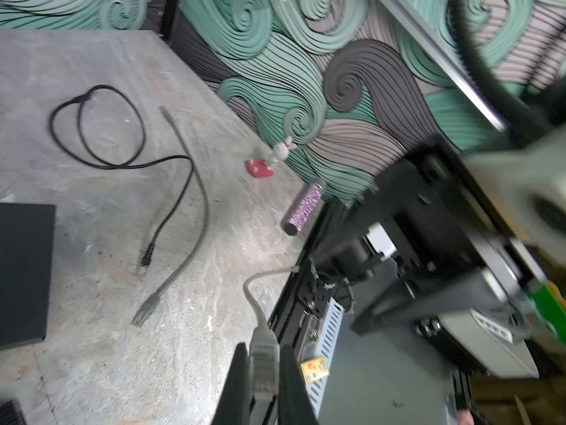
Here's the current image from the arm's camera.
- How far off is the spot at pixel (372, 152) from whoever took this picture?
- It's about 71.2 centimetres away.
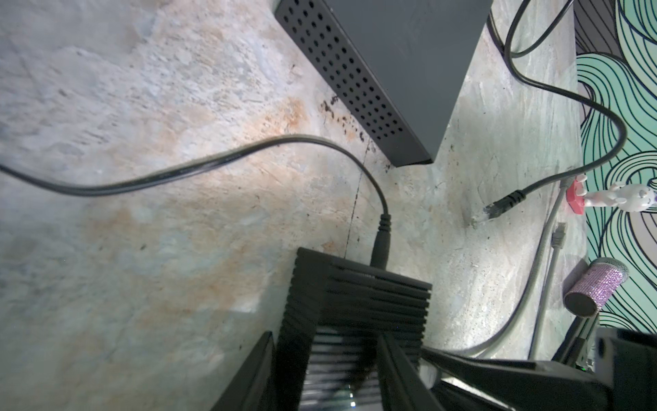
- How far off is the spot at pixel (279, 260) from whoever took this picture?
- It's about 10.1 centimetres away.
